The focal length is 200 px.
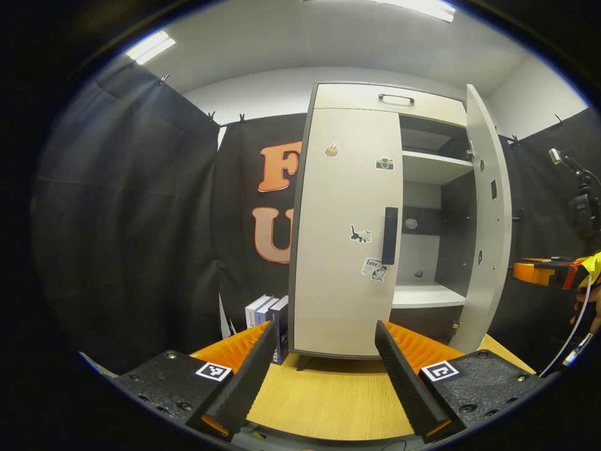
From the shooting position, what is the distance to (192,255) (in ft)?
3.228

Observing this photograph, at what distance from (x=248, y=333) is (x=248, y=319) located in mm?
538

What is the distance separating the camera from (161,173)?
757 millimetres

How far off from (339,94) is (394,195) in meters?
0.409

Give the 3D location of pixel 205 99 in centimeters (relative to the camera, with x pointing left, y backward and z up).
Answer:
(83.0, -120.2, 116.5)

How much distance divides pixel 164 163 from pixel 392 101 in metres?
0.993

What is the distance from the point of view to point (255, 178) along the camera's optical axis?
41.32 inches

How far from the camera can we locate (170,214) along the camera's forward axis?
84.5 cm

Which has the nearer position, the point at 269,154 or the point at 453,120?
the point at 453,120

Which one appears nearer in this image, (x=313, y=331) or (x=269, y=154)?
(x=313, y=331)

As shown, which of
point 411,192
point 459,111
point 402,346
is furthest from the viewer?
point 411,192

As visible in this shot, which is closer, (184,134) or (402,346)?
(402,346)

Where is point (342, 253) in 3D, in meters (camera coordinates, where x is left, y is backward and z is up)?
(-0.103, -0.489, -0.080)

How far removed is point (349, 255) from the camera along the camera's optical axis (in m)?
0.485

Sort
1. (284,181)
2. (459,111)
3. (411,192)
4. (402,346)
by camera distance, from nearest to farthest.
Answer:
1. (402,346)
2. (459,111)
3. (411,192)
4. (284,181)

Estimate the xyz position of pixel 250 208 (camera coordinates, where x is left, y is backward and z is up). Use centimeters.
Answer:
(27.1, -105.8, 10.1)

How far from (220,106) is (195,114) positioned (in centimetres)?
44.7

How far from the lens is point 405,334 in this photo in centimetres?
10.5

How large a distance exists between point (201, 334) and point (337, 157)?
1268 millimetres

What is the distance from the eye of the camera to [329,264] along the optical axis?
49.4 cm

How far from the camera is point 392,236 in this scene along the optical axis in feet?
1.463

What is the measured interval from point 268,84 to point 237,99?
0.267 m

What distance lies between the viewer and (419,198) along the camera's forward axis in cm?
68.5
